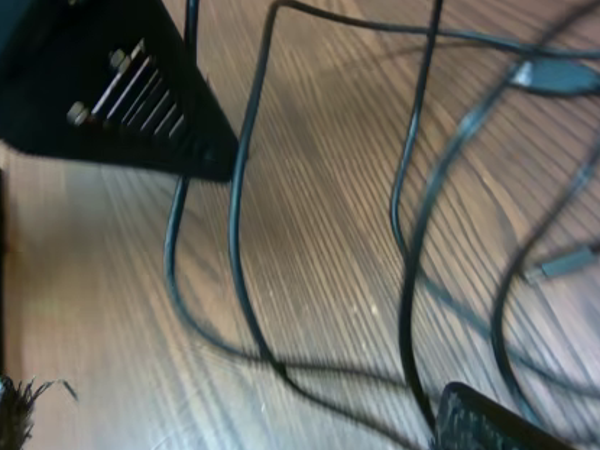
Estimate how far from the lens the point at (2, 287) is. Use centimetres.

38.0 cm.

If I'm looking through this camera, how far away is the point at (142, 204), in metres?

0.352 m.

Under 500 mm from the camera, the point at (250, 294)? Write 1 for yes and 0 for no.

1

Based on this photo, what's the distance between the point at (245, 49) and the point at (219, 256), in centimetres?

17.5 cm.

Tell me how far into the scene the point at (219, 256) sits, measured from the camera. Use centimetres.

30.5 cm.

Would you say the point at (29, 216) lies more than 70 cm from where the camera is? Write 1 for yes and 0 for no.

0

